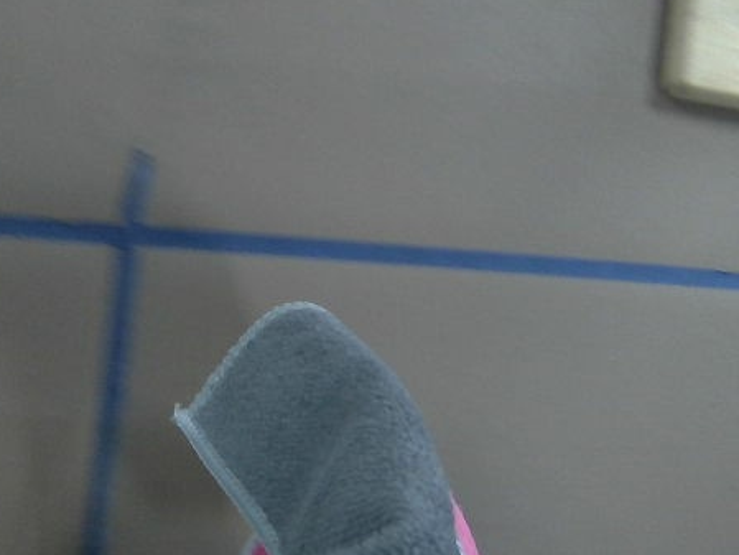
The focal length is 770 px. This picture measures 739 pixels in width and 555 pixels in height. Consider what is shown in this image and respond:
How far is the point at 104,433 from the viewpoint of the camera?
32.1 centimetres

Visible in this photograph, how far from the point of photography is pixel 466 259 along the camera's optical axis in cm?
36.6

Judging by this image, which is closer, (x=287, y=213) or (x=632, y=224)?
(x=287, y=213)

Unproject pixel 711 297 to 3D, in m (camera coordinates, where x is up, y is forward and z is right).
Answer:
(-0.011, 0.402, 0.177)

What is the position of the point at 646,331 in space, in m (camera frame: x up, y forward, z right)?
(-0.028, 0.391, 0.140)

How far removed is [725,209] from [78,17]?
0.325 meters

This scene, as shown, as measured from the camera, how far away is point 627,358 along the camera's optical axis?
389 millimetres

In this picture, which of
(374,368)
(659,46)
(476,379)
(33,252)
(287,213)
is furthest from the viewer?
(659,46)

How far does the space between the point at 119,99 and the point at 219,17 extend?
0.186 feet

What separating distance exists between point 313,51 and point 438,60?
2.33 inches

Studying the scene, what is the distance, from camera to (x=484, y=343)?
0.368 m

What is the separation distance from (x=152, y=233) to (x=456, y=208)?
0.140 m

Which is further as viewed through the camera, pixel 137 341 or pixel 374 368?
pixel 137 341

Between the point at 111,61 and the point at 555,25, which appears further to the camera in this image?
the point at 555,25

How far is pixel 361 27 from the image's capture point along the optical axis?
0.355 metres

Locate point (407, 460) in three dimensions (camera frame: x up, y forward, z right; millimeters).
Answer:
(-47, 195, 10)

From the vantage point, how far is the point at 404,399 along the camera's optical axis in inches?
8.76

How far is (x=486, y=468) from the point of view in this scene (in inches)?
14.47

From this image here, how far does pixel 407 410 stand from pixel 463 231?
0.534 ft

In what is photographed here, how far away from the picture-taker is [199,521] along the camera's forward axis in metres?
0.331

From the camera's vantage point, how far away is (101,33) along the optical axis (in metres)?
0.325

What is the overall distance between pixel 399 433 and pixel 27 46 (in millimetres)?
231

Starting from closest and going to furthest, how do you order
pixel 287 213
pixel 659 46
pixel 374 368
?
pixel 374 368, pixel 287 213, pixel 659 46
